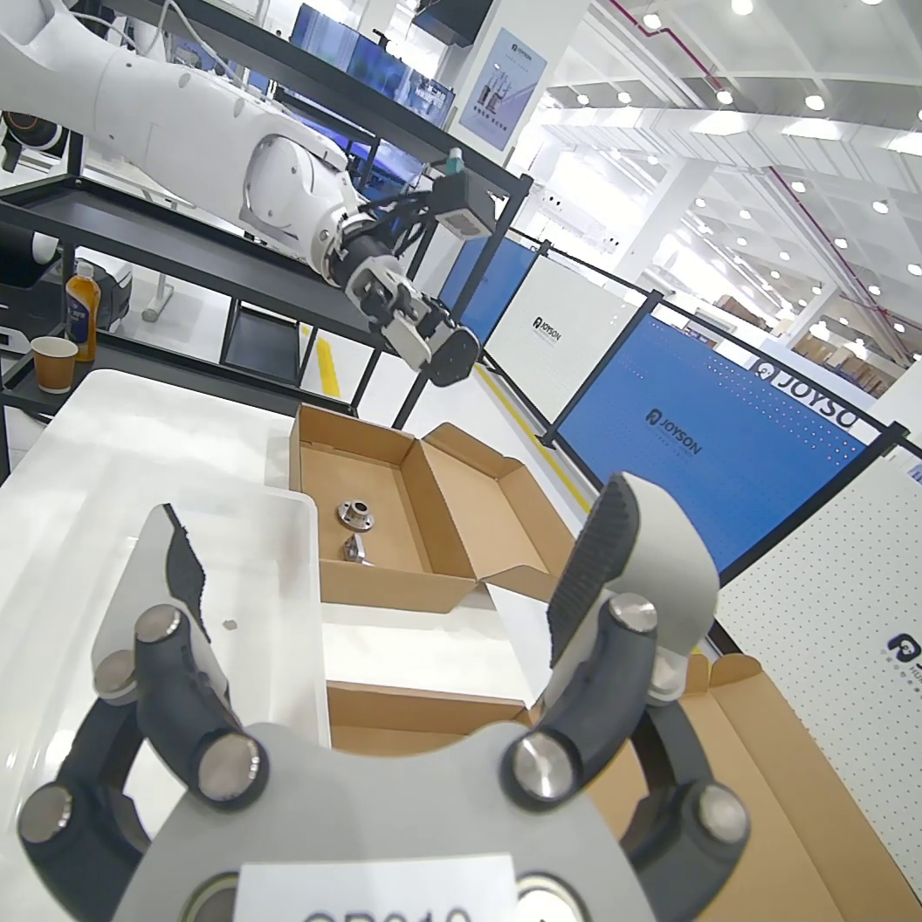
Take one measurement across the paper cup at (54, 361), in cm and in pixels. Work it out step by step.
Real span ≈ 9.9 cm
Edges: (54, 337), (54, 393)
Apparent span = 393 - 337 = 56 px
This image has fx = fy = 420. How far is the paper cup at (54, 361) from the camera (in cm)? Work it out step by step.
Depth = focal length × real span / apparent span = 420 × 9.9 / 56 = 74.2 cm
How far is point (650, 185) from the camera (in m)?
4.79
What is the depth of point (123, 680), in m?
0.07
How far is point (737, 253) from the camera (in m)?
4.87
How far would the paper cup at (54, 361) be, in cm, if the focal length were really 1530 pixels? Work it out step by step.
Depth = focal length × real span / apparent span = 1530 × 9.9 / 56 = 270.5 cm
